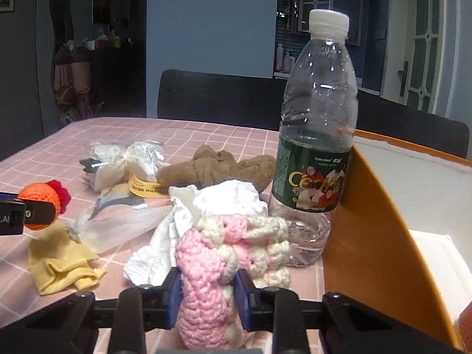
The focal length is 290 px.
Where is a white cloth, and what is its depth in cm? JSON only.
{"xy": [149, 265], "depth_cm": 22.4}
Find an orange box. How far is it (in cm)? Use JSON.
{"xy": [426, 231], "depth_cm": 29.9}
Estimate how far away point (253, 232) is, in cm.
16.6
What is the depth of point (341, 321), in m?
0.080
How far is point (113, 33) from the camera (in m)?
2.881
